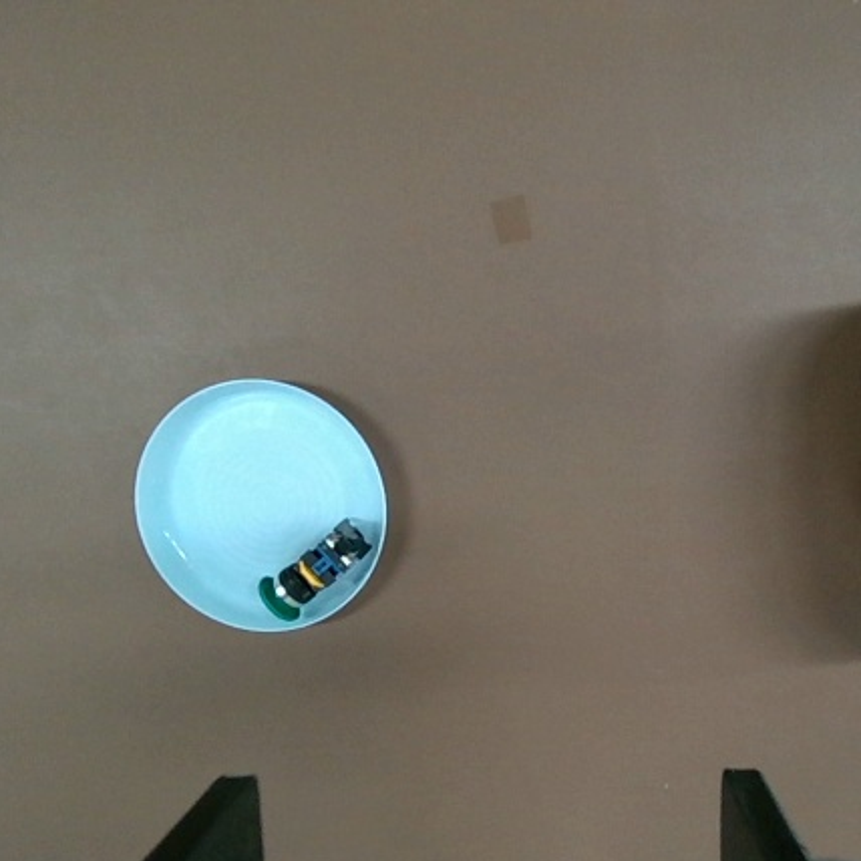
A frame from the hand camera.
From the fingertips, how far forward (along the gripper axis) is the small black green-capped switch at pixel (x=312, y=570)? 374 mm
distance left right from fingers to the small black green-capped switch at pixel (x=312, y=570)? Left by 151 mm
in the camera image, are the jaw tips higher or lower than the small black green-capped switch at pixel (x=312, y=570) Lower
